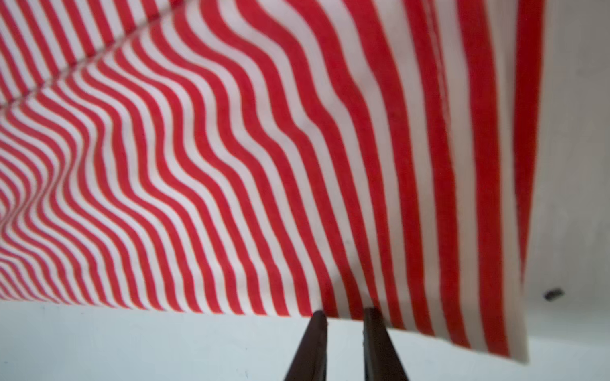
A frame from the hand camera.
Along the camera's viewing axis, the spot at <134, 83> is 9.5 centimetres out.
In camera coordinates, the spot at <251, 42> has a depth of 7.5 centimetres.
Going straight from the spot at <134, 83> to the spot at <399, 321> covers 11.9 centimetres.
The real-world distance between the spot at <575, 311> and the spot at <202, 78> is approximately 13.4 centimetres.
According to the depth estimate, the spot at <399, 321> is 9.6 centimetres from the camera.
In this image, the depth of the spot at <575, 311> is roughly 7.6 centimetres.
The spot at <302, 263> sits 10.7 centimetres from the camera.
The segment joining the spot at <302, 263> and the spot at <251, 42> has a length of 7.3 centimetres.
